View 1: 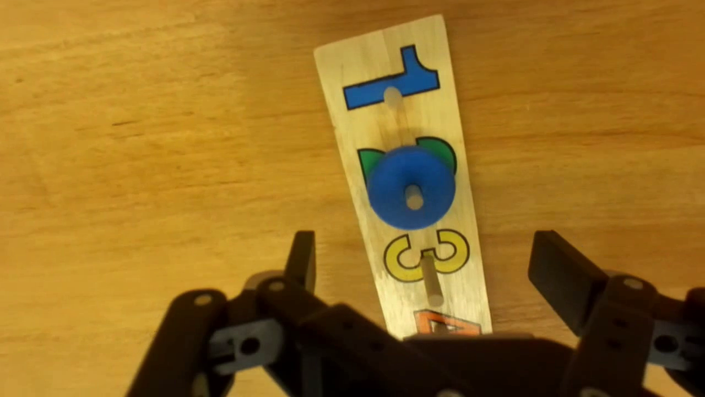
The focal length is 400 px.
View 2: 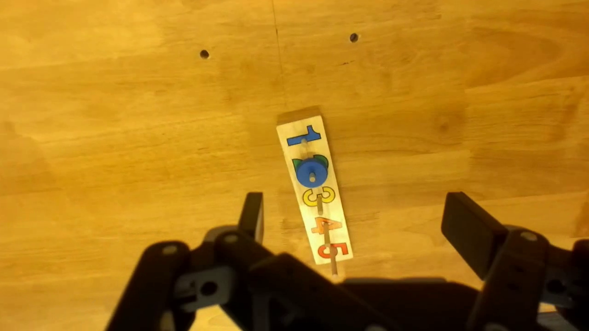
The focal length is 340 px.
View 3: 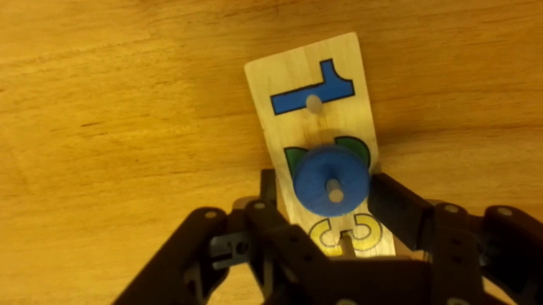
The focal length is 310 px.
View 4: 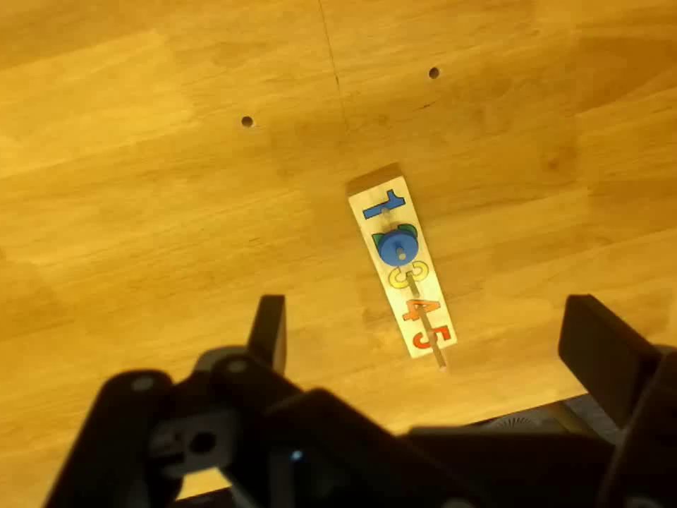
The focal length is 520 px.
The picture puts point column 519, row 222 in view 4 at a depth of 20 inches.
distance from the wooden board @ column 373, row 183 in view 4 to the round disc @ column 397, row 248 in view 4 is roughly 3 inches
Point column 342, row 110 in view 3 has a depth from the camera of 6 inches.
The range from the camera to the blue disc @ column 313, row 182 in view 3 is 6 inches.
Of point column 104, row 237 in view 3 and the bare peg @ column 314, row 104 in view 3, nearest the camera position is the bare peg @ column 314, row 104 in view 3.
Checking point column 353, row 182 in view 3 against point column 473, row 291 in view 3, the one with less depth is point column 473, row 291 in view 3.
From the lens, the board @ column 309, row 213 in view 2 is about 17 inches away.
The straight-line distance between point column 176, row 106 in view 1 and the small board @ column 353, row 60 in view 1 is 3 inches.
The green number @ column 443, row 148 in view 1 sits 7 inches from the camera.
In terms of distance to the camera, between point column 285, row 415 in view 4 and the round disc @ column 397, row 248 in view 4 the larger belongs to the round disc @ column 397, row 248 in view 4.
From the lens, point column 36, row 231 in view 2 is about 19 inches away.
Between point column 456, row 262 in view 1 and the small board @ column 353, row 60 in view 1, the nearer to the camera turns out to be the small board @ column 353, row 60 in view 1.
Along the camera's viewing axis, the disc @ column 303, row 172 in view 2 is 16 inches out.
